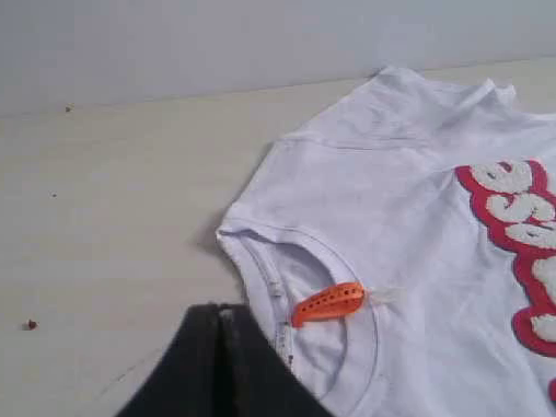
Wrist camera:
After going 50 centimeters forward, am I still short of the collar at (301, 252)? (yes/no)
No
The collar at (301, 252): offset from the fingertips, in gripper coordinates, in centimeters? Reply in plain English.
In the gripper's frame, the offset from the fingertips to the collar at (301, 252) is 6.6 centimeters to the right, 10.7 centimeters down and 26.7 centimeters forward.
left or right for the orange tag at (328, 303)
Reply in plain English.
Horizontally, the orange tag at (328, 303) is offset from the gripper to the right.
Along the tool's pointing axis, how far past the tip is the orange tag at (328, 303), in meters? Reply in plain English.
The approach-axis offset between the TCP and the orange tag at (328, 303) is 0.199 meters.
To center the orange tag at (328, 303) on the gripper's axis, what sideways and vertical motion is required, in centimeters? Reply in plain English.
Aligning the claw with the orange tag at (328, 303) in the tool frame takes 7.3 centimeters to the right and 11.1 centimeters down.
